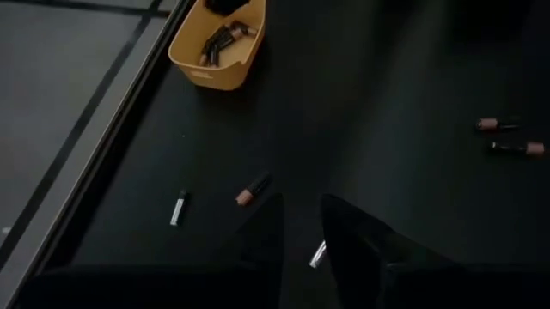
- the yellow bin located at x=219, y=43 camera depth: 43.6 centimetres.
- camera-to-surface at x=430, y=108 distance: 36.0 centimetres.
- range to the surface at x=27, y=167: 145.0 centimetres.
